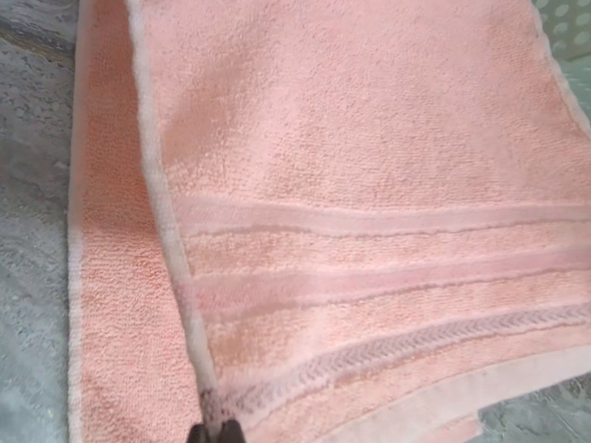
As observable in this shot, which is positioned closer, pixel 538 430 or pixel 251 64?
pixel 251 64

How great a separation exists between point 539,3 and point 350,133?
0.948 ft

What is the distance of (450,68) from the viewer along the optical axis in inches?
11.71

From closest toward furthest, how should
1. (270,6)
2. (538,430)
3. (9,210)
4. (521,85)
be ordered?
(9,210) < (270,6) < (521,85) < (538,430)

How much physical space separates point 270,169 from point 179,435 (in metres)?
0.142

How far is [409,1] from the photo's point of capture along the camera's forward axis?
28.2cm

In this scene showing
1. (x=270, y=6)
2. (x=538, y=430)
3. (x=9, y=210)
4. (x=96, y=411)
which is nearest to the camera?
(x=9, y=210)

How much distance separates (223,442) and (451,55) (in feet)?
0.971

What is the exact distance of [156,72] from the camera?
0.182m

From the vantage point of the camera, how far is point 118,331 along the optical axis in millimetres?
181

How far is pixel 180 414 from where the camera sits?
0.197 metres

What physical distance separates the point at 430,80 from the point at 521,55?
136mm

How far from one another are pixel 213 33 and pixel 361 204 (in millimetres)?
110

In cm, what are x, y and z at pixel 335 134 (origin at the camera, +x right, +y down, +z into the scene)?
(1.8, -4.1, 20.3)

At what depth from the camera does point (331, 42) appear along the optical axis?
0.721 ft

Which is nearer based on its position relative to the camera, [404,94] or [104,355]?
[104,355]

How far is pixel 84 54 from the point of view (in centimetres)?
17.3

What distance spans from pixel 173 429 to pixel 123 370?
4.2cm

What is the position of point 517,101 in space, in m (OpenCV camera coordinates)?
(0.167, -0.087, 0.342)

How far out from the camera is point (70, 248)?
6.64 inches

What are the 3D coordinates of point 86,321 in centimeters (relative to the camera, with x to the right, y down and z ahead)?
(-10.5, 4.7, 17.2)

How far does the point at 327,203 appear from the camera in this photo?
0.633 ft

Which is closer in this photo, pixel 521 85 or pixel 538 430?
pixel 521 85
